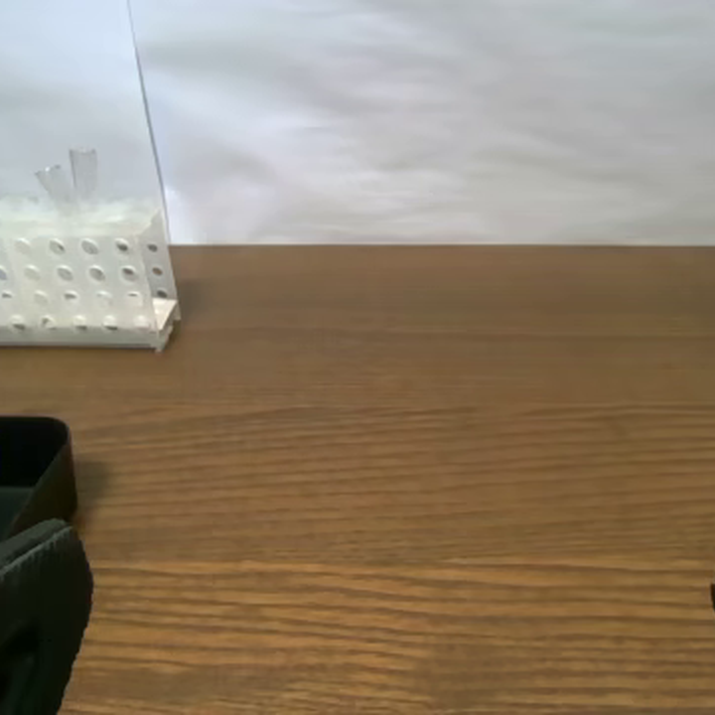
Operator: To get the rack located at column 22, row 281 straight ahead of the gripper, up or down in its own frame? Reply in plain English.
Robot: For pointing at the rack located at column 22, row 281, the required vertical shift in gripper coordinates is down.
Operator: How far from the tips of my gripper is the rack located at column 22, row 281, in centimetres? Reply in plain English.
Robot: Distance from the claw tips to the rack located at column 22, row 281 is estimated at 44.3 cm.
